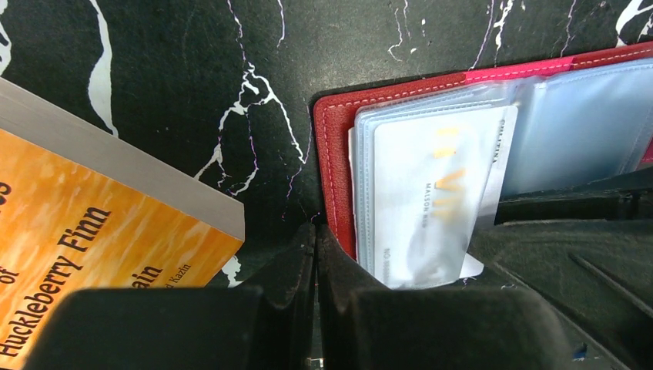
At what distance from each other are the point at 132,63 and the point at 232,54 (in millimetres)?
30

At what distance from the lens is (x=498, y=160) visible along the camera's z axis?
128 millimetres

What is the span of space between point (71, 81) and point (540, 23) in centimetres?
15.9

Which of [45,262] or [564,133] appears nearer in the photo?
[45,262]

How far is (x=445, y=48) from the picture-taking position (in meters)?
0.117

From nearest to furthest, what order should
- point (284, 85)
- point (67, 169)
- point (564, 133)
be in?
point (67, 169) < point (284, 85) < point (564, 133)

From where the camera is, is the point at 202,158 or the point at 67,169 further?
the point at 202,158

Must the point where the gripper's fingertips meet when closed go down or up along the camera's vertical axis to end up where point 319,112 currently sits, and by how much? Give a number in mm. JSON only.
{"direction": "up", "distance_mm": 45}

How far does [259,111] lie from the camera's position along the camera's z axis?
11.6 cm

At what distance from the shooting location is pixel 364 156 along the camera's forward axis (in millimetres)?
120

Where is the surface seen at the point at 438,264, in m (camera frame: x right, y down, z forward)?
(0.055, 0.035, 0.154)

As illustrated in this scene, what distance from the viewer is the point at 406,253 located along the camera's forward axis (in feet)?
0.487

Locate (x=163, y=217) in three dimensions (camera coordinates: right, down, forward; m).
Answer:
(-0.049, 0.009, 0.105)

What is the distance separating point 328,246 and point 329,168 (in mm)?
36

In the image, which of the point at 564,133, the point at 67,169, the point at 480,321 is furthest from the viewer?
the point at 564,133

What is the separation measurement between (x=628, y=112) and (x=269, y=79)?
0.147m

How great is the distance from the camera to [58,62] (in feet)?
0.313

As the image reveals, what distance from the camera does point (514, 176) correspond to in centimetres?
14.2

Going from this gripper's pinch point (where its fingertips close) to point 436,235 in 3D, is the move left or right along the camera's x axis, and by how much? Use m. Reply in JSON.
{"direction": "right", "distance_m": 0.053}

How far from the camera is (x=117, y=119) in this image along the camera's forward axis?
0.107 meters

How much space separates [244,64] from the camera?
10.6cm

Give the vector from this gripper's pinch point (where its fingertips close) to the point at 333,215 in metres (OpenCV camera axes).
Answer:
(0.008, -0.006, -0.005)

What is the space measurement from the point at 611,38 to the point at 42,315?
0.783 feet

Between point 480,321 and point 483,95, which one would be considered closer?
point 480,321

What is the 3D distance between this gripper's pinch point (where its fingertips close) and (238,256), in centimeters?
3.7

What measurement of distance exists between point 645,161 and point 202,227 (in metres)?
0.199

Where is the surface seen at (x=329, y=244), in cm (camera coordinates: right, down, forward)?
(0.3, 1.9, 11.1)
